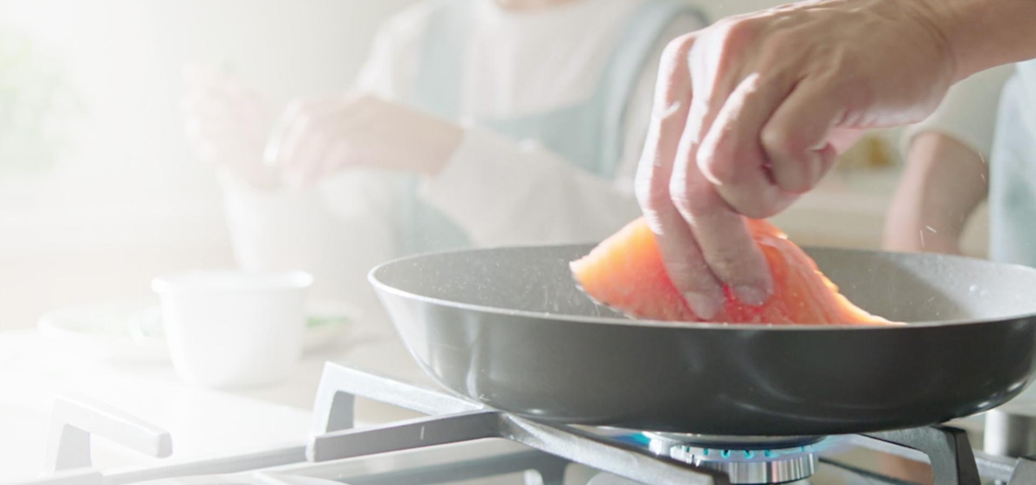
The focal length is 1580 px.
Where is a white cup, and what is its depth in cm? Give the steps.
Location: (234, 325)
Edge pixels: (164, 325), (305, 325)
Size in pixels = 305 - 164 = 141 px
Real size ≈ 7.3 cm
Depth = focal length * real size / size in pixels = 1580 * 7.3 / 141 = 81.8 cm
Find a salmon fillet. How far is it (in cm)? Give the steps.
Location: (657, 295)
Edge pixels: (570, 264), (890, 323)
Size in pixels = sqrt((890 - 570)^2 + (323 - 264)^2) = 325 px
Real size ≈ 13.4 cm
Depth = focal length * real size / size in pixels = 1580 * 13.4 / 325 = 65.1 cm
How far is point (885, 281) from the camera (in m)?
0.722
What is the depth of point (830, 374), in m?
0.547
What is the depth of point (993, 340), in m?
0.555
